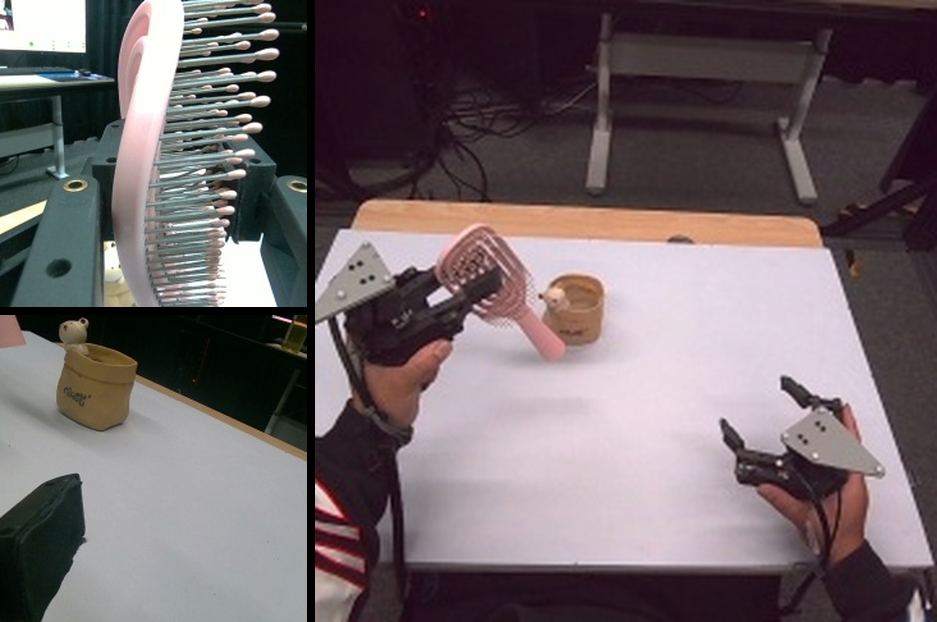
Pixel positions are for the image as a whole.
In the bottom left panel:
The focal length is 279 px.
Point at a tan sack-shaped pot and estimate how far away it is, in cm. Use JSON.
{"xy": [96, 390], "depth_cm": 29.3}
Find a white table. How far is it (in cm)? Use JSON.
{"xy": [193, 507], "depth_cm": 24.7}
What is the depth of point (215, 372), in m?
1.759
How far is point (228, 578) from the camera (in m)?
0.193
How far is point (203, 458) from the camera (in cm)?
32.8
